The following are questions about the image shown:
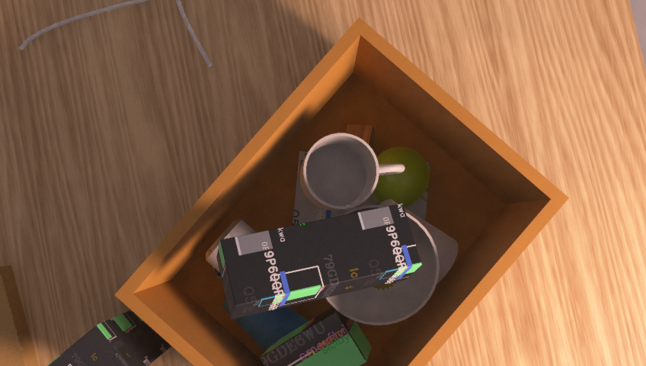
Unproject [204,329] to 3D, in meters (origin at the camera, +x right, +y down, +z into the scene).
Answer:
(-0.144, 0.177, 0.978)

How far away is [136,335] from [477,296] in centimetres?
41.4

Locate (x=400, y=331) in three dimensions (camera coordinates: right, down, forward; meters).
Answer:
(0.101, 0.193, 1.051)

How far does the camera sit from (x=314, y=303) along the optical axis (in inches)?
42.46

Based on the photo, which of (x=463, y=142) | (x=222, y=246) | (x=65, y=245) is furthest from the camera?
(x=65, y=245)

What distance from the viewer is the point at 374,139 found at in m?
1.090

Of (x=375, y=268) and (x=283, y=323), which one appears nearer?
(x=375, y=268)

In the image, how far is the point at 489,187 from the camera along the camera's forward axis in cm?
106.8

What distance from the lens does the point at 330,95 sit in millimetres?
1069

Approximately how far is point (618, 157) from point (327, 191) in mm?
408

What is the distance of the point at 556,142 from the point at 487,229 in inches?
6.21

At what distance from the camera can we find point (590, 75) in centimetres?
109.7

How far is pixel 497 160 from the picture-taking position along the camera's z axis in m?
0.903

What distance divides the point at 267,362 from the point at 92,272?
30.4 cm

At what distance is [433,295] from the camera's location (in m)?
1.041

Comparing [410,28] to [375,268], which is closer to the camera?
[375,268]

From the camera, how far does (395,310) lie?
0.938 m
